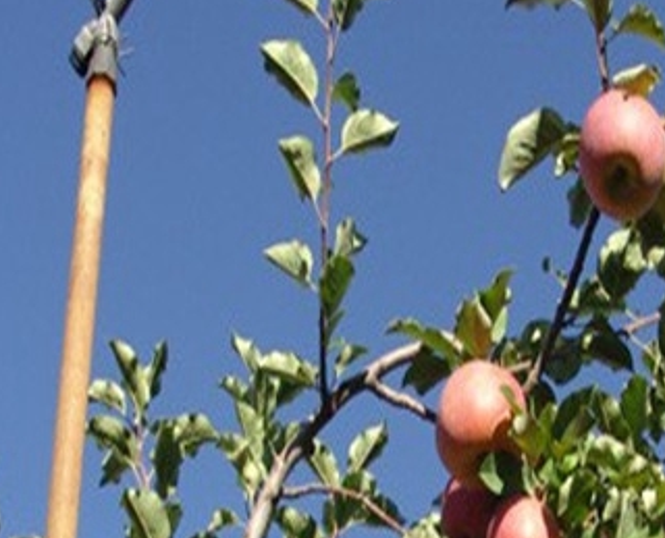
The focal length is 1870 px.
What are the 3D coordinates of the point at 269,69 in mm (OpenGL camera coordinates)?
(-101, 320, -3048)

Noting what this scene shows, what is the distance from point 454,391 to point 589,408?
217 millimetres

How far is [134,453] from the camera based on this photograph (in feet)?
10.7

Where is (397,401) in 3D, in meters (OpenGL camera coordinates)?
(0.11, -0.22, -3.11)

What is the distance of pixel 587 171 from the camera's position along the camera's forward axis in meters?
2.90

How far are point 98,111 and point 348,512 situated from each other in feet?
3.01

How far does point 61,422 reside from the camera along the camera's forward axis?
3.15m

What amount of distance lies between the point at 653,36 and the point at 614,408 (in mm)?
589

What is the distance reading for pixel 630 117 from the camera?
2.87 meters

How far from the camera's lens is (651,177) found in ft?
9.45

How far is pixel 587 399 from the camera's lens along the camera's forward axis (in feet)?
9.71

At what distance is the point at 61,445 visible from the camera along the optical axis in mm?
3132

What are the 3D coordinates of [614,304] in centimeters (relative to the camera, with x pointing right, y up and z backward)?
(48, -6, -315)

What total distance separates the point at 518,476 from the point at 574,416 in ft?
0.43

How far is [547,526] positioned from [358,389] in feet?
1.42

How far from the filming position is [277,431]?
3.22 meters

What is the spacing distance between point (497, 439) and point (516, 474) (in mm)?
66

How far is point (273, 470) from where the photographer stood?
3.08 meters
